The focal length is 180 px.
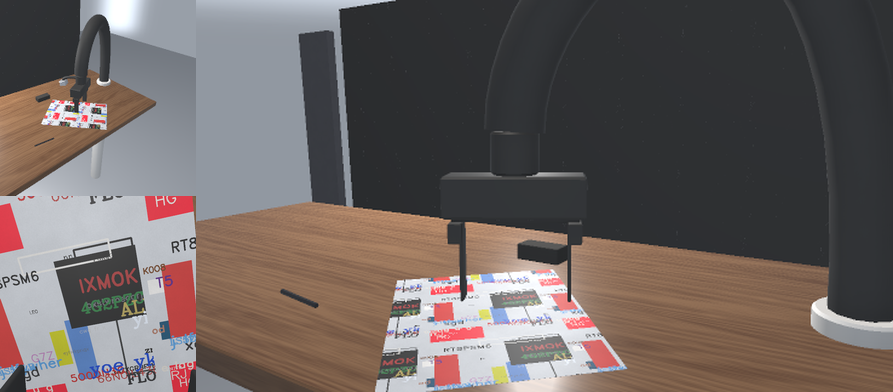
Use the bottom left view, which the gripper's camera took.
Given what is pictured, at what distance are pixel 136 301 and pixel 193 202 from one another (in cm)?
7.4

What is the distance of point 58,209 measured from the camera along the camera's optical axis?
0.120 meters

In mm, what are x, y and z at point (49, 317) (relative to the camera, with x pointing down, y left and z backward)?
(17, 36, -139)

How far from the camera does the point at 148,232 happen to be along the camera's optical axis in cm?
11.9

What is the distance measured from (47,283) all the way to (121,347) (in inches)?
2.88

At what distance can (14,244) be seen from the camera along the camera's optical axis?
12.8cm

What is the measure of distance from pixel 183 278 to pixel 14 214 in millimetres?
121

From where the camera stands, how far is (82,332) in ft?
0.459

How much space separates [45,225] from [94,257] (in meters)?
0.038

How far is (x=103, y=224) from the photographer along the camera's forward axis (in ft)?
0.395

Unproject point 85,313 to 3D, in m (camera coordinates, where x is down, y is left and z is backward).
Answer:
(0.015, 0.009, -0.136)

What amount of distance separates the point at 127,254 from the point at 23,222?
72 mm

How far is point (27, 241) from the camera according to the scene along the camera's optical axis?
0.416ft

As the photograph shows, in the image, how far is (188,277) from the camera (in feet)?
0.408

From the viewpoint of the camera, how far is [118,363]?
0.144 m

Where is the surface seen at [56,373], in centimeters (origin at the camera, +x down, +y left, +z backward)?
(6.4, 3.3, -15.0)

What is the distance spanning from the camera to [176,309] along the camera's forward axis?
130 mm
